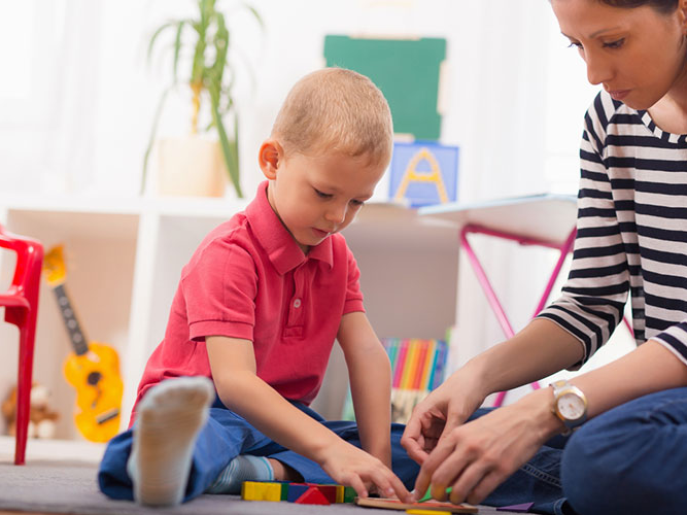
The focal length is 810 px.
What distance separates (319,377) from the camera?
1.26m

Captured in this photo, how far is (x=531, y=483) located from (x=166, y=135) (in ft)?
5.62

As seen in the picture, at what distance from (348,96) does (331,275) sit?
0.91 feet

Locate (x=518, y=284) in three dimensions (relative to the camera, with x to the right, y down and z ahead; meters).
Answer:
(0.47, 0.07, 2.16)

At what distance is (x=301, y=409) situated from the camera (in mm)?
1219

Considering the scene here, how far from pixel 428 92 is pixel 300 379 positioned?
51.4 inches

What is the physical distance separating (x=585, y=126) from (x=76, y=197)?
4.21 feet

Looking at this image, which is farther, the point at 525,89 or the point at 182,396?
the point at 525,89

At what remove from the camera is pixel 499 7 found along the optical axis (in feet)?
7.64

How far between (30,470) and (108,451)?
51 centimetres

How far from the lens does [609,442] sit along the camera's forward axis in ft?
2.58

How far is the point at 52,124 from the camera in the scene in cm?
248

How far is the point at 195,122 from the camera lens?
7.30ft

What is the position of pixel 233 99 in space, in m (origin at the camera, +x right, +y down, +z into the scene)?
(-0.33, -0.47, 2.41)

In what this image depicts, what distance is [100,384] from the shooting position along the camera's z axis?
7.35 feet

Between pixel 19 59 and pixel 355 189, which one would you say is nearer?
pixel 355 189

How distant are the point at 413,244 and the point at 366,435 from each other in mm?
1108

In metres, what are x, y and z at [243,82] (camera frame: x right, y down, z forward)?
(-0.30, -0.53, 2.46)

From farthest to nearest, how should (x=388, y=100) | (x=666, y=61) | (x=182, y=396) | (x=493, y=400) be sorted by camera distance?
1. (x=388, y=100)
2. (x=493, y=400)
3. (x=666, y=61)
4. (x=182, y=396)

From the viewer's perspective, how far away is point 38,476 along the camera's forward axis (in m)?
1.09

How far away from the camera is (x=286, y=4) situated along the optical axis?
2.48m

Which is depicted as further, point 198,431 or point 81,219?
point 81,219

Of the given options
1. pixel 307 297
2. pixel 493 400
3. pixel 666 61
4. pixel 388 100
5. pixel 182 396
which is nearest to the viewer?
pixel 182 396
